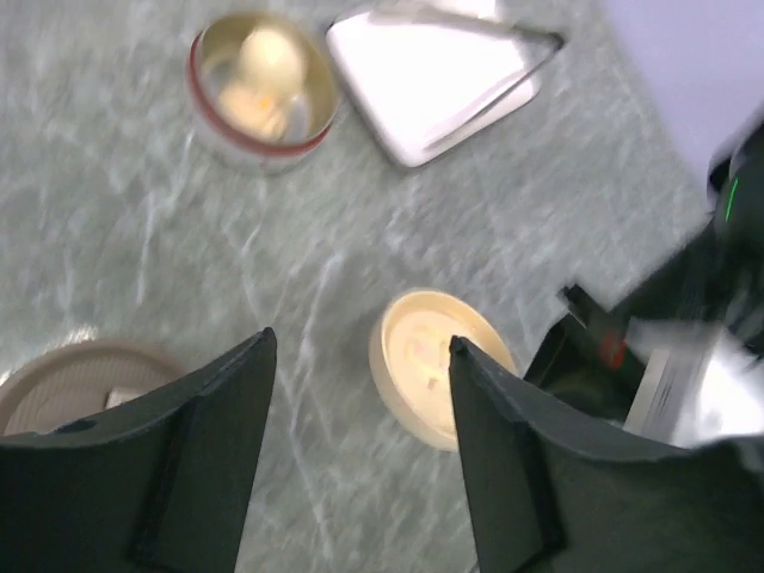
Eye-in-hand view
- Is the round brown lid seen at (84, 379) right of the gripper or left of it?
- That's left.
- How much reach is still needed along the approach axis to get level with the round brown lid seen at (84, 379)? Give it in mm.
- About 42 millimetres along the axis.
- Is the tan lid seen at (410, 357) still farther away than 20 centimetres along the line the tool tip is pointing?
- Nope.
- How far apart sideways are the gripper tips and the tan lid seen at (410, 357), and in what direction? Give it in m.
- From here, 0.025 metres to the right.
